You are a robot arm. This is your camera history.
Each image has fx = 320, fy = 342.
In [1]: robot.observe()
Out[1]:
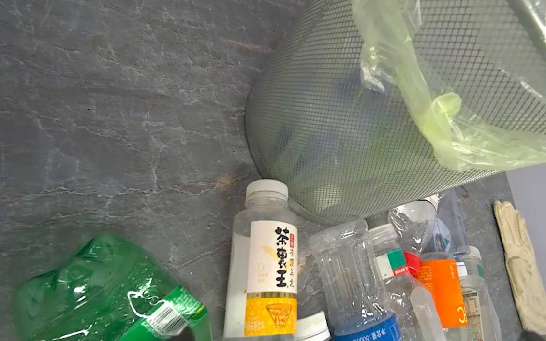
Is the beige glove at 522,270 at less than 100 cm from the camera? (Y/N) Y.
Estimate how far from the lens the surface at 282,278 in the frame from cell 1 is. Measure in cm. Roughly 27.6 cm.
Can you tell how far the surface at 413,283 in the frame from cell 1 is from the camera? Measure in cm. Approximately 34.9 cm.
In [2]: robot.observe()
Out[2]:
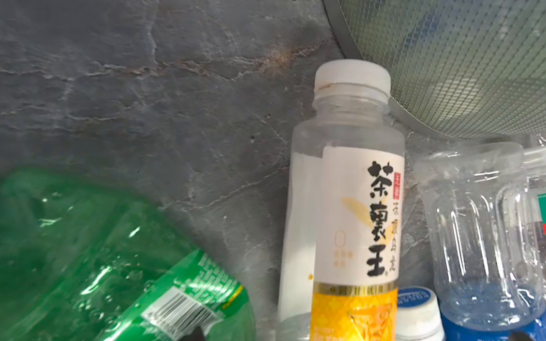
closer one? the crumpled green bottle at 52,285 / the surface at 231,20 The crumpled green bottle at 52,285 is closest.
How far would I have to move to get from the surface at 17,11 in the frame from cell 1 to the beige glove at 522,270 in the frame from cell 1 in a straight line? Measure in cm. I get 78.4 cm.
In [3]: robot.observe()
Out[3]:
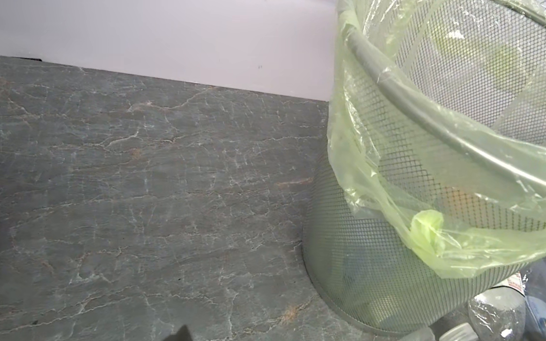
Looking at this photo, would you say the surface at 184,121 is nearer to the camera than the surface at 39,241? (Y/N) N.
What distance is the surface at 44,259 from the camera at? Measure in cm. That's 39.0 cm.
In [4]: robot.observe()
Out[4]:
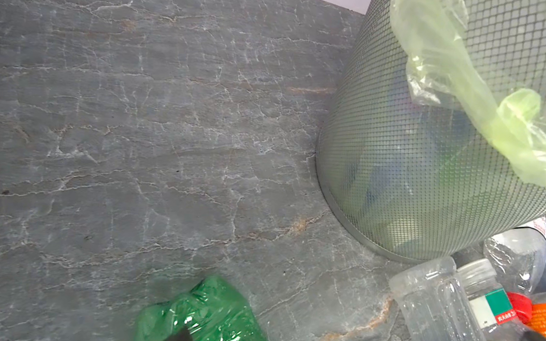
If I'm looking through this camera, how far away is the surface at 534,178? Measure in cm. I'd say 13.5 cm.
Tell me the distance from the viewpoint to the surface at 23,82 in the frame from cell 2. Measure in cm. Close to 15.9 cm.
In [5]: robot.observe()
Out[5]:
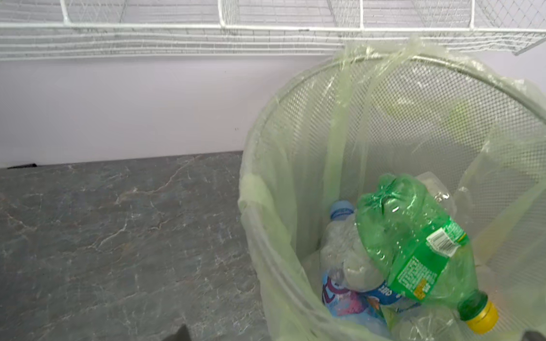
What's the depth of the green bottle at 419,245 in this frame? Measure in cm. Looks like 26.9 cm.
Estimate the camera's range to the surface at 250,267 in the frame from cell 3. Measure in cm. Around 39.8 cm.
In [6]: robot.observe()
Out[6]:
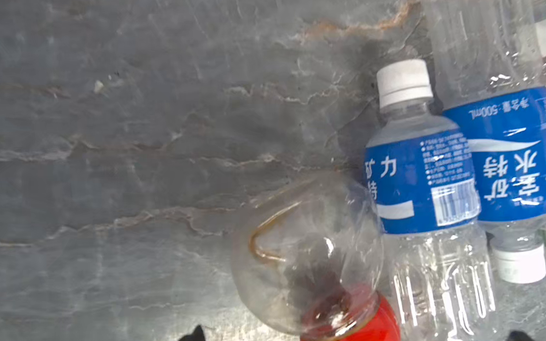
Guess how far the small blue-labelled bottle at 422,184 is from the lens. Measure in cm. Maybe 15.3 cm.
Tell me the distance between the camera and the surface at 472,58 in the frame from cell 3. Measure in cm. Its depth is about 32.5 cm.
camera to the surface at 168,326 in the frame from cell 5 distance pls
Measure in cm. Around 44.7 cm.
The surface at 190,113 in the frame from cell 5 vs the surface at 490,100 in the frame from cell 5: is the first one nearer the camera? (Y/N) N.
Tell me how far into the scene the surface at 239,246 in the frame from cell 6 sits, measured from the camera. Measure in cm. It's about 19.3 cm away.
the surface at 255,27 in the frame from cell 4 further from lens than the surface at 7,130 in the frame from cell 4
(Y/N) Y.
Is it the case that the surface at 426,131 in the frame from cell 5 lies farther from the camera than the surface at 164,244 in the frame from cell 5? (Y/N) N.
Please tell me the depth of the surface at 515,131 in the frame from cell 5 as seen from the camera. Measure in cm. I'd say 25.7 cm.
